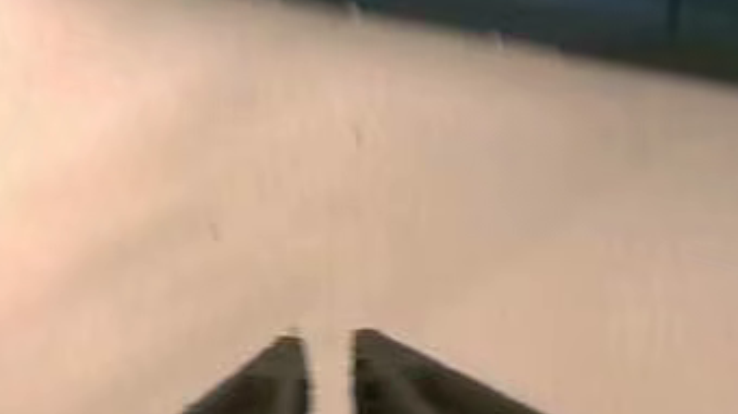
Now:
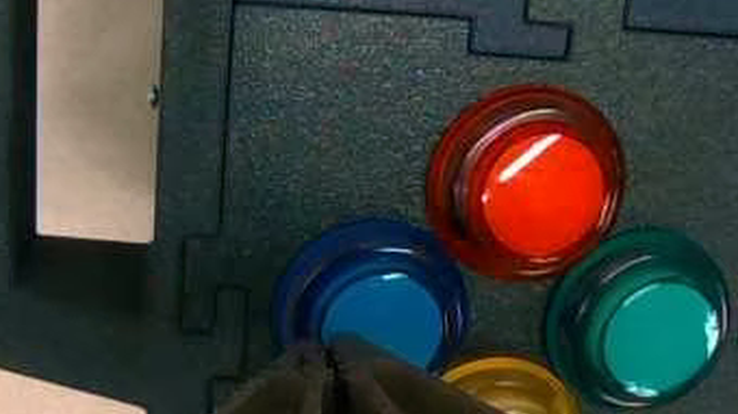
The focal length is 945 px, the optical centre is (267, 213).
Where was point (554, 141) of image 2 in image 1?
out of view
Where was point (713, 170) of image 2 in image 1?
out of view
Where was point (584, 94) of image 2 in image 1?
out of view
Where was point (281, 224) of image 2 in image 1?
out of view
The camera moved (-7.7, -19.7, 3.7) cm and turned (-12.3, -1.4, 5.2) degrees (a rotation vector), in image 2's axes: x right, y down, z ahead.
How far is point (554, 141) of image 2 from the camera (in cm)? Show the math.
Match in image 1: out of view, so can't triangulate
Depth by eye ≈ 14.7 cm
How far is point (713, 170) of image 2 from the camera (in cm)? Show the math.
Match in image 1: out of view, so can't triangulate
Depth by eye ≈ 15.9 cm
